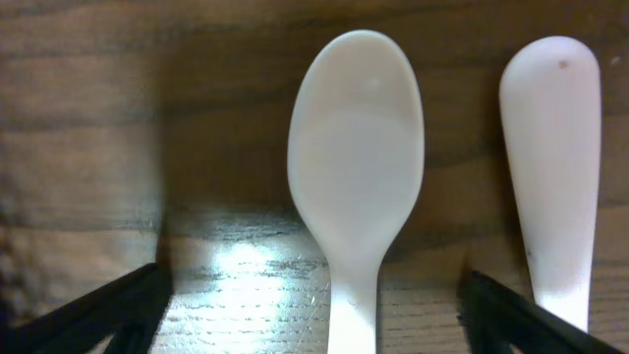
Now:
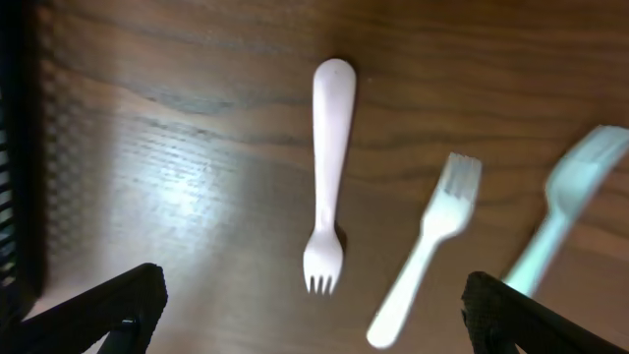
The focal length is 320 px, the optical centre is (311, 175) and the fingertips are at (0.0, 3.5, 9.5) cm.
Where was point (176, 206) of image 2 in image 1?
out of view
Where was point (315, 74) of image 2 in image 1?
[506, 79]
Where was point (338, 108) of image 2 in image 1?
[579, 130]
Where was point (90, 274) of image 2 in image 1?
out of view
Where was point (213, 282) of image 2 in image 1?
out of view
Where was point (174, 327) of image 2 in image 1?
out of view
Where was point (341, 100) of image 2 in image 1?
[584, 112]
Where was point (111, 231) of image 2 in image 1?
out of view
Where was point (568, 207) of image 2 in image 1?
out of view
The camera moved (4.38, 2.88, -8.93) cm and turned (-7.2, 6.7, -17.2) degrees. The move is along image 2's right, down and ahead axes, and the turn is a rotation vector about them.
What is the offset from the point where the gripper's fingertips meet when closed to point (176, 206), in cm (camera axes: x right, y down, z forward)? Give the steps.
Same point in image 1: out of view, so can't triangulate
Depth by eye ≈ 20.7 cm
Right of the camera = (x - centre x) * depth / focal length = (176 - 311) * 20.7 / 320 = -8.7 cm
Down from the camera = (y - centre y) * depth / focal length = (206 - 175) * 20.7 / 320 = 2.0 cm
Offset = (right, down, depth) - fingertips = (-8.7, 2.0, 20.7) - (0.0, 3.5, 9.5) = (-8.7, -1.5, 11.2) cm
Is that point where the fingertips would close? no
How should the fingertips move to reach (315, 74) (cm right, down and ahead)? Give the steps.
Same point in image 1: (506, 79)
Lens distortion: small
Corrected for the turn = (506, 79) rotated by (7.2, -6.7, 17.2) degrees = (488, 98)
Parallax in x = 488 - 315 = 173 px
Pixels from centre = 488 - 311 = 177 px
Depth = (focal length * move right - pixels from centre * move ahead) / parallax = (320 * 4.38 - 177 * (-8.93)) / 173 = (1401.6 - (-1580.61)) / 173 = 2982.21 / 173 = 17.2 cm
Right of the camera = (x - centre x) * depth / focal length = (315 - 311) * 17.2 / 320 = 0.2 cm
Down from the camera = (y - centre y) * depth / focal length = (74 - 175) * 17.2 / 320 = -5.4 cm
Offset = (right, down, depth) - fingertips = (0.2, -5.4, 17.2) - (0.0, 3.5, 9.5) = (0.2, -8.9, 7.7) cm
Is that point where the fingertips would close? no
